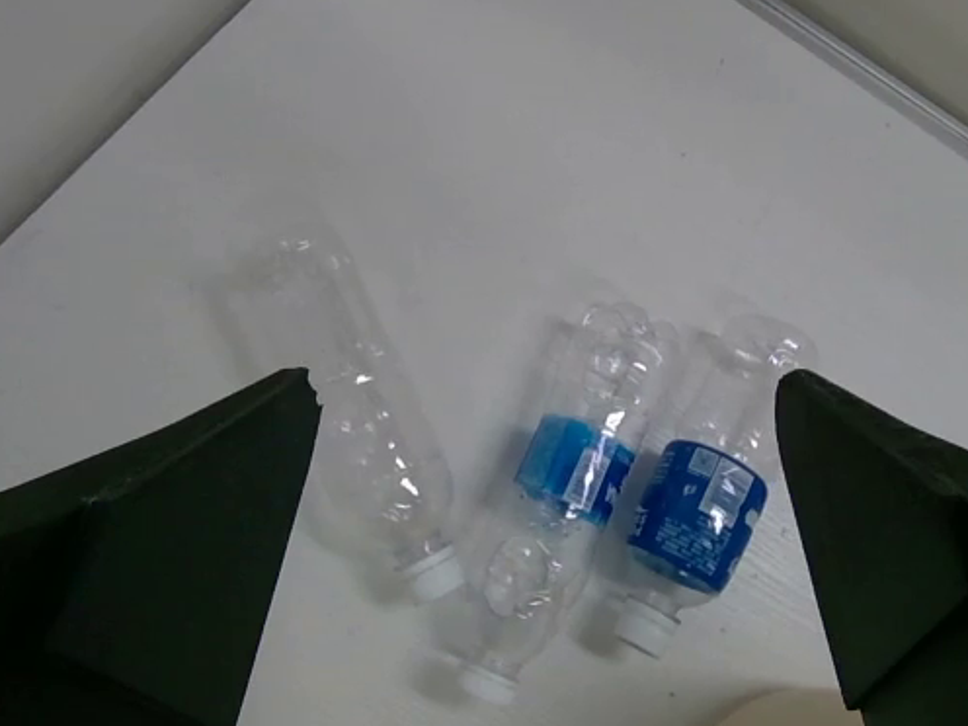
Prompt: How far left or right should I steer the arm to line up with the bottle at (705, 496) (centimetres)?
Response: From here, 7.9 cm right.

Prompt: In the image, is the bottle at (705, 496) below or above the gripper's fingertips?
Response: In the image, the bottle at (705, 496) is below the gripper's fingertips.

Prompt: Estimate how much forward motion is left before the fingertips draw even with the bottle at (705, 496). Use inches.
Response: Something like 3.9 in.

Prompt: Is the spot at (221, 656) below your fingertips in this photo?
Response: Yes.

